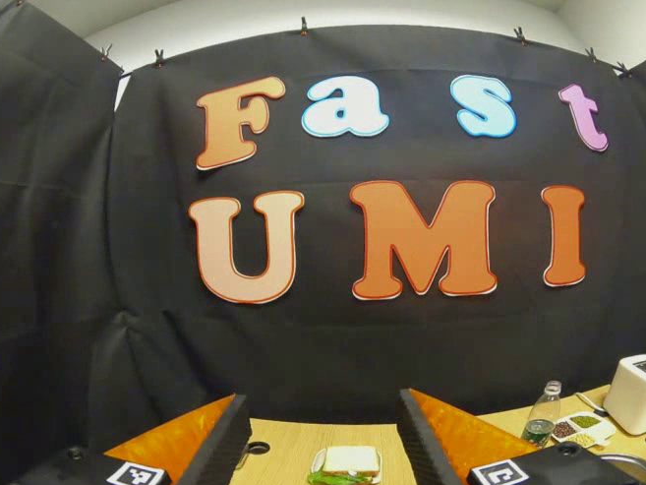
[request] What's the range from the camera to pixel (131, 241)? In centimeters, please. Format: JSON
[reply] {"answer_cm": 86.6}
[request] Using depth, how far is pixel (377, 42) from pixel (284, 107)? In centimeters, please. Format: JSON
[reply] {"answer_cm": 40.7}
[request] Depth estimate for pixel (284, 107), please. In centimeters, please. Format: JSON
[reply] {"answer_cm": 83.4}
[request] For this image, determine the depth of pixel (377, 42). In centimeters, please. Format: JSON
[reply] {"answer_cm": 81.3}
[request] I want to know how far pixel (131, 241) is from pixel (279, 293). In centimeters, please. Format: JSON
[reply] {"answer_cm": 52.5}
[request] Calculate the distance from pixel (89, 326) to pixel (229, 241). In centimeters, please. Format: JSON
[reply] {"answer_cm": 49.0}
